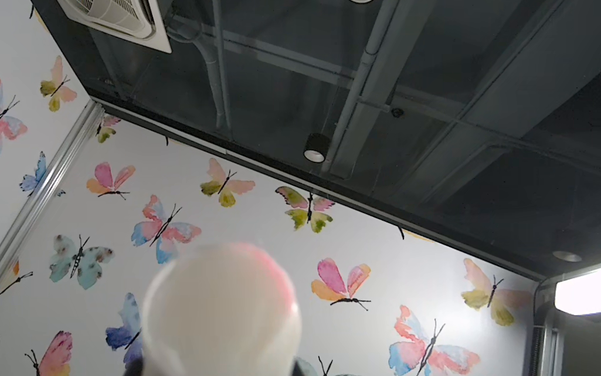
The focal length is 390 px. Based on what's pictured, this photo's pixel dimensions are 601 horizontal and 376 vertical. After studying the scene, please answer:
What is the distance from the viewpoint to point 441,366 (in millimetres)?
818

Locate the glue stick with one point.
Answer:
(220,326)

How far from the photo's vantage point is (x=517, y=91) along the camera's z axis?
256.7 cm

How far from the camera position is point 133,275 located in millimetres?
786

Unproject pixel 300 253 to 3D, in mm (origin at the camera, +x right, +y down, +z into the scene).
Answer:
(-9, 123, 846)

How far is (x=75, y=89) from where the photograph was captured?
0.81 metres

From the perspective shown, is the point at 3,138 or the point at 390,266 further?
the point at 390,266

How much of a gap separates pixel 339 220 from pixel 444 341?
26.7 cm

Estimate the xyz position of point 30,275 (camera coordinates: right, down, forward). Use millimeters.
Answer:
(-574, 181, 753)

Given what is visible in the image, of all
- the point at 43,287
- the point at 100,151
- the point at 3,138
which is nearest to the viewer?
the point at 3,138

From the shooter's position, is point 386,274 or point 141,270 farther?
point 386,274

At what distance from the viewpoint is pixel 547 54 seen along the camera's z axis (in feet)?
7.58

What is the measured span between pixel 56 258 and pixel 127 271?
0.16 m

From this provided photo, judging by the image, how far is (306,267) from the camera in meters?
0.84

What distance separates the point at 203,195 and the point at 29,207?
39.4cm

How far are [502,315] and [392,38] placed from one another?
5.414 feet

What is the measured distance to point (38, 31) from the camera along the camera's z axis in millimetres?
644

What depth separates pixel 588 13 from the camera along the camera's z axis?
208.4 cm
